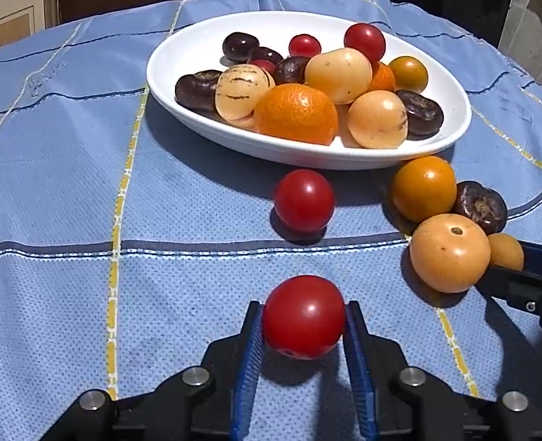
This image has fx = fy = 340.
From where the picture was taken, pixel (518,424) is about 50mm away.
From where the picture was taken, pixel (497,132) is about 266mm away.
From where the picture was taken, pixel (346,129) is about 222mm away.
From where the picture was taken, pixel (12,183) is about 191mm away.
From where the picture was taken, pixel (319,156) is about 168mm away.
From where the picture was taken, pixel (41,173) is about 198mm away.
